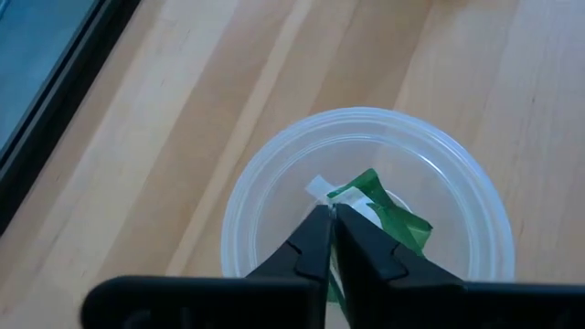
farther target (point <328, 91>, the green-and-white packet at <377, 209>)	point <328, 91>
point <224, 227> compared to point <231, 108>, nearer	point <224, 227>
point <259, 72> depth value	21 centimeters
depth to point <295, 88>	20 centimeters
depth at point <218, 118>	20 centimeters
point <231, 108> / the green-and-white packet at <377, 209> distance	12 centimeters
